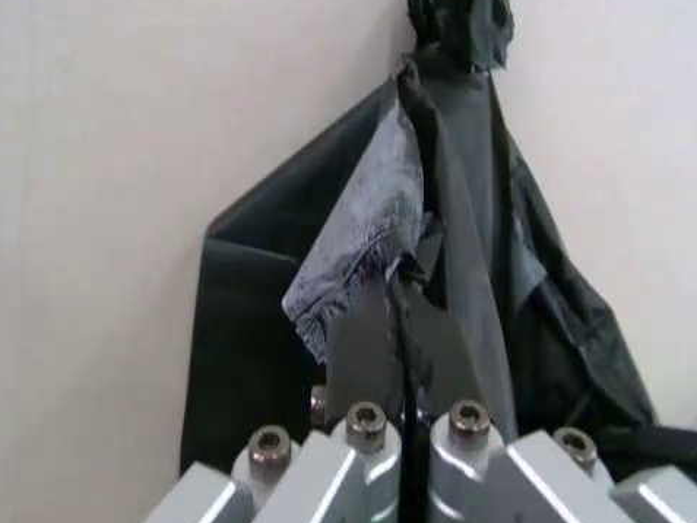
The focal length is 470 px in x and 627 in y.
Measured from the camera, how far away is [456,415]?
8.9 cm

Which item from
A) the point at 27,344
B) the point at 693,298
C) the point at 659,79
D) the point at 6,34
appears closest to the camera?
the point at 6,34

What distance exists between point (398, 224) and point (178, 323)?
248 millimetres

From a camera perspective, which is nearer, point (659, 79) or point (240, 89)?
point (240, 89)

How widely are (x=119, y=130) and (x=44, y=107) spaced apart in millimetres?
41

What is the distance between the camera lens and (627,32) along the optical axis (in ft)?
1.364

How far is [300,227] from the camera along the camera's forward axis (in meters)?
0.329

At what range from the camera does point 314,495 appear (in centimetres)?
7.0

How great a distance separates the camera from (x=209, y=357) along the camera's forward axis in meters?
0.332

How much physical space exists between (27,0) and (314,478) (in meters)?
0.296

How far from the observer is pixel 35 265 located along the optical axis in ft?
1.000

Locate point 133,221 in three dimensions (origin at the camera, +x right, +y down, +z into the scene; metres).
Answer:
(-0.144, -0.020, 0.319)

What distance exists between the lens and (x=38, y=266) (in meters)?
0.305

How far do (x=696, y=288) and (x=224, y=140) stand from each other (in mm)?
538

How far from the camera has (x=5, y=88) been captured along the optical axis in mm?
276

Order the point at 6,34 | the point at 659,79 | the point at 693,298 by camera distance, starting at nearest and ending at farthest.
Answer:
the point at 6,34, the point at 659,79, the point at 693,298

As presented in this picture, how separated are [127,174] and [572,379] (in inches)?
11.31

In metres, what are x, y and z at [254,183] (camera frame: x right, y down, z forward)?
(-0.066, -0.041, 0.340)

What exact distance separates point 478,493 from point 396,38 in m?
0.306

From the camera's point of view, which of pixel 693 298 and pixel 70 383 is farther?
pixel 693 298

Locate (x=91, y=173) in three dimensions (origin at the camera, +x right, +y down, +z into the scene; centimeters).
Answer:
(-16.4, -4.2, 30.3)

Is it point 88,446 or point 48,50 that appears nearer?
point 48,50

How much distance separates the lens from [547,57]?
396mm
